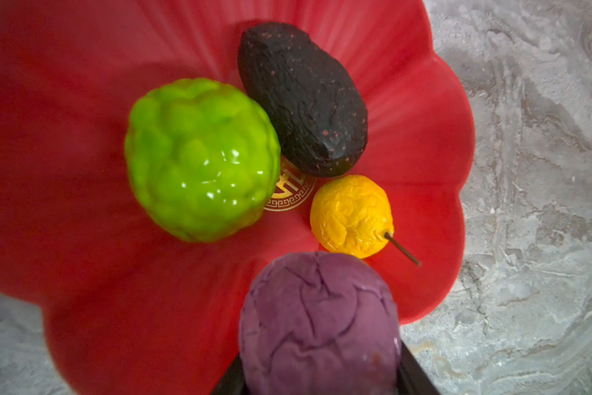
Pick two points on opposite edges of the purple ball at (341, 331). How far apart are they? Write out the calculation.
Physical size ≈ 4.9 cm
Edges: (239, 331), (399, 331)
Size in the image = 399 − 239 = 160 px
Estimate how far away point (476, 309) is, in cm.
21.9
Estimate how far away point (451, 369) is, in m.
0.207
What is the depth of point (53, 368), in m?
0.124
